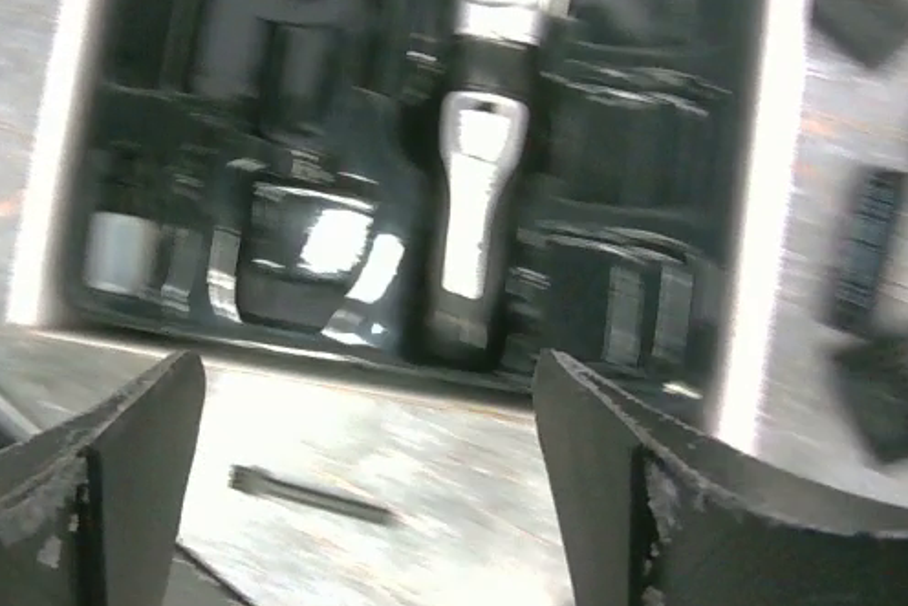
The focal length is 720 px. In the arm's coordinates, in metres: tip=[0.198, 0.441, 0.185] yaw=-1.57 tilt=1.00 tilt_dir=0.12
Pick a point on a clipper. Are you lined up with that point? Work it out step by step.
Clipper: pixel (484, 158)
Going straight down, the gripper lands at: (431, 365)
Offset right in the picture: about 0.022 m
Offset up in the picture: about 0.078 m
Picture right, in the arm's axes = (cos(yaw), sin(yaw)) = (cos(-1.57), sin(-1.57)) = (0.001, -1.000)
Picture up, in the arm's axes = (-sin(yaw), cos(yaw)) = (1.000, 0.001)
Move = offset right * picture right + offset up * picture up = 0.022 * (0.001, -1.000) + 0.078 * (1.000, 0.001) = (0.078, -0.022) m
Target = tip + move = (0.198, 0.441) + (0.078, -0.022) = (0.276, 0.419) m
Distance to move = sqrt(0.078^2 + (-0.022)^2) = 0.081 m
Lined up (within 0.02 m)? 0.081 >= 0.02, so no
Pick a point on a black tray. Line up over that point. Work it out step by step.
Black tray: pixel (178, 30)
Going straight down, the gripper lands at: (431, 365)
Offset right in the picture: about -0.117 m
Offset up in the picture: about 0.153 m
Picture right, in the arm's axes = (cos(yaw), sin(yaw)) = (cos(-1.57), sin(-1.57)) = (0.001, -1.000)
Picture up, in the arm's axes = (-sin(yaw), cos(yaw)) = (1.000, 0.001)
Move = offset right * picture right + offset up * picture up = -0.117 * (0.001, -1.000) + 0.153 * (1.000, 0.001) = (0.153, 0.117) m
Target = tip + move = (0.198, 0.441) + (0.153, 0.117) = (0.351, 0.558) m
Distance to move = sqrt(0.153^2 + 0.117^2) = 0.193 m
Already lined up (within 0.02 m)? 0.193 >= 0.02, so no
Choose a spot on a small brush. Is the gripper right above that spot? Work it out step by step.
Small brush: pixel (313, 495)
Going straight down, the gripper lands at: (431, 365)
Offset right in the picture: about -0.058 m
Offset up in the picture: about -0.057 m
Picture right, in the arm's axes = (cos(yaw), sin(yaw)) = (cos(-1.57), sin(-1.57)) = (0.001, -1.000)
Picture up, in the arm's axes = (-sin(yaw), cos(yaw)) = (1.000, 0.001)
Move = offset right * picture right + offset up * picture up = -0.058 * (0.001, -1.000) + (-0.057) * (1.000, 0.001) = (-0.057, 0.058) m
Target = tip + move = (0.198, 0.441) + (-0.057, 0.058) = (0.141, 0.499) m
Distance to move = sqrt((-0.057)^2 + 0.058^2) = 0.081 m
Lined up (within 0.02 m)? 0.081 >= 0.02, so no
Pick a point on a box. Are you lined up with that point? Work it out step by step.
Box: pixel (760, 158)
Going straight down, the gripper lands at: (431, 365)
Offset right in the picture: about 0.120 m
Offset up in the picture: about 0.073 m
Picture right, in the arm's axes = (cos(yaw), sin(yaw)) = (cos(-1.57), sin(-1.57)) = (0.001, -1.000)
Picture up, in the arm's axes = (-sin(yaw), cos(yaw)) = (1.000, 0.001)
Move = offset right * picture right + offset up * picture up = 0.120 * (0.001, -1.000) + 0.073 * (1.000, 0.001) = (0.073, -0.120) m
Target = tip + move = (0.198, 0.441) + (0.073, -0.120) = (0.271, 0.321) m
Distance to move = sqrt(0.073^2 + (-0.120)^2) = 0.140 m
Lined up (within 0.02 m)? 0.140 >= 0.02, so no
